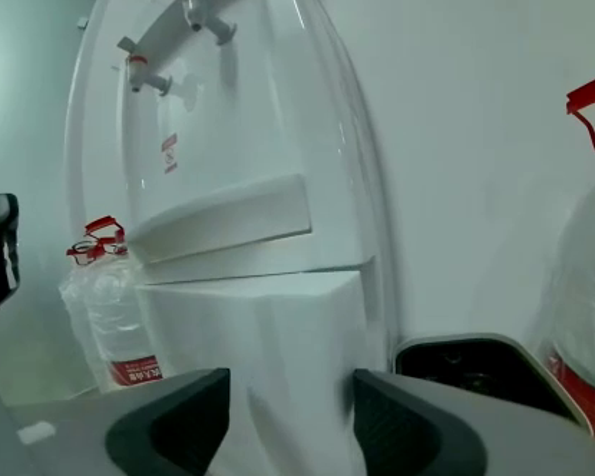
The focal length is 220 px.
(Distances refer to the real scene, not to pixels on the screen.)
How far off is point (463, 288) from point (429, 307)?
6.7cm

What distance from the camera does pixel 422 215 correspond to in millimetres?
345

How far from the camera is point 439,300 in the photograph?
0.33 meters

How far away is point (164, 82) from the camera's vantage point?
23.0cm

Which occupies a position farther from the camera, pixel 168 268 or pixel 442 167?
pixel 442 167

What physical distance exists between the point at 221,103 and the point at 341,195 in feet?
0.54

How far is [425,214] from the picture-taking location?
34.2cm

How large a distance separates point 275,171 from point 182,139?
141 millimetres

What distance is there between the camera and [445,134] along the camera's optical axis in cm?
31.9

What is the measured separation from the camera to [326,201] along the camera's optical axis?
127 mm

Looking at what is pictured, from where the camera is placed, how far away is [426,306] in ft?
1.11

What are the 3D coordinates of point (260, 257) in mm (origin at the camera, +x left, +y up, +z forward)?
(26, -13, 147)

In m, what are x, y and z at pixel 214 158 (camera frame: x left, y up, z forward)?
(0.081, 0.080, 0.202)

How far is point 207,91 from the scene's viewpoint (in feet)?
0.66

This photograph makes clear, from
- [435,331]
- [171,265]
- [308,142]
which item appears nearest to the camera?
[308,142]

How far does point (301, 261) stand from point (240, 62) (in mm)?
199

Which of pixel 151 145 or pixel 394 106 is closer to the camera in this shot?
pixel 151 145
